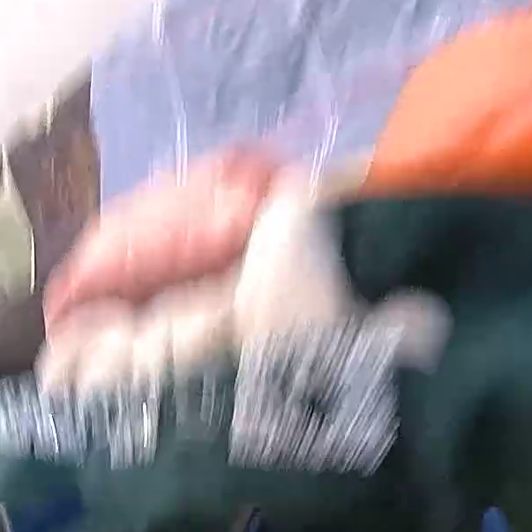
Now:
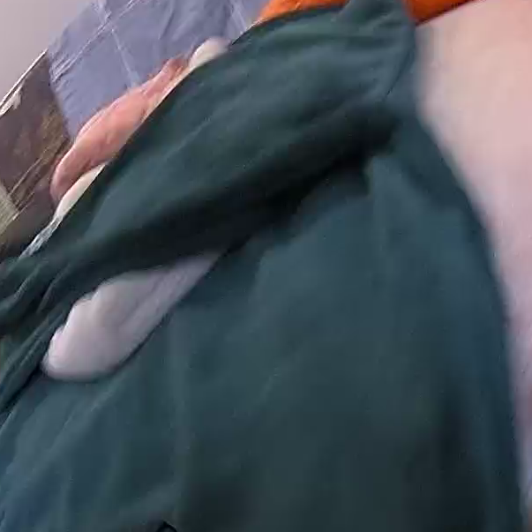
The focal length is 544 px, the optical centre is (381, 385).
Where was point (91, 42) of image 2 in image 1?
[139, 62]
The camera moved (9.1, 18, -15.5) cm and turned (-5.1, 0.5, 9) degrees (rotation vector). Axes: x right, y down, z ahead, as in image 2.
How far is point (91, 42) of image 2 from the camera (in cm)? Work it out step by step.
In image 1: (139, 62)
Lens distortion: too large to triangulate
Depth by eye ≈ 103.3 cm
